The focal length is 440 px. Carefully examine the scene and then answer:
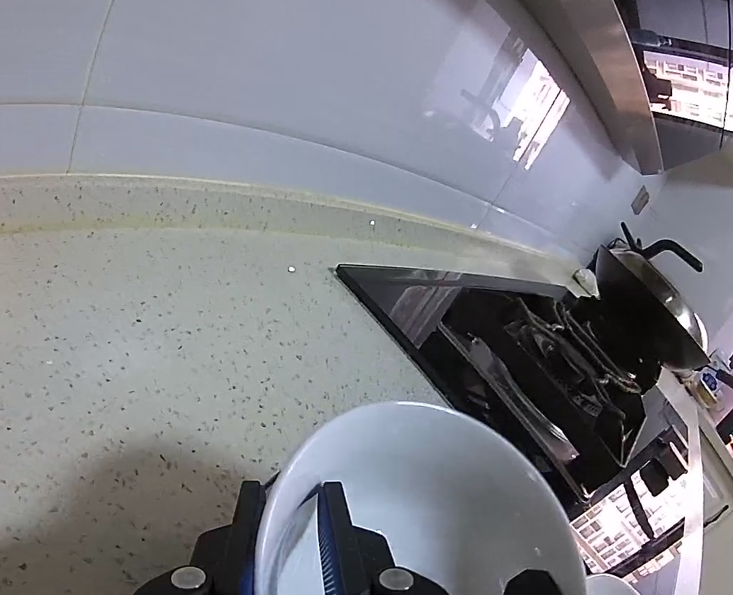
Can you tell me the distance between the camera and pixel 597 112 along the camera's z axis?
683 mm

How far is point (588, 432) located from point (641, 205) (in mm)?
1377

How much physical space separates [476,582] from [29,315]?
0.823 feet

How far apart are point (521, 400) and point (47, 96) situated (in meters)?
0.42

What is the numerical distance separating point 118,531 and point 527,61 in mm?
627

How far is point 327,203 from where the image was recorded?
44.4cm

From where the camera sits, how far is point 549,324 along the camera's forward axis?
0.43 meters

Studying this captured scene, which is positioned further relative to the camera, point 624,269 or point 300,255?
point 624,269

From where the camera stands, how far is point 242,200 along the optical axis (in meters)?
0.37

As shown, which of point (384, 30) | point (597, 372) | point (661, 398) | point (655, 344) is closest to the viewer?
point (384, 30)

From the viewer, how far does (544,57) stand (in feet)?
1.65

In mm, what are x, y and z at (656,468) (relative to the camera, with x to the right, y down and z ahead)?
(400, 197, 459)

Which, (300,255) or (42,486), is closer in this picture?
(42,486)

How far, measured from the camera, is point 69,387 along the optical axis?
17.0 cm

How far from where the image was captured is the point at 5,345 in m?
0.17

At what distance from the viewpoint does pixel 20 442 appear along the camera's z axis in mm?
134

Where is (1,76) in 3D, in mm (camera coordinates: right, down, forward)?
(-215, -159, 180)

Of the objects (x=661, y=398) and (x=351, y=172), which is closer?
(x=351, y=172)

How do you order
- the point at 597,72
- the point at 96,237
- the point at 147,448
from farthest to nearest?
the point at 597,72
the point at 96,237
the point at 147,448

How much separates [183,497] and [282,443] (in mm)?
64

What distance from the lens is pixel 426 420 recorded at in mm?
132

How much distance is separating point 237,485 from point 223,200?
0.25 metres

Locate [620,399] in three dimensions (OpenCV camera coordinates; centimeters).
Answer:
(27.5, 9.1, 40.2)
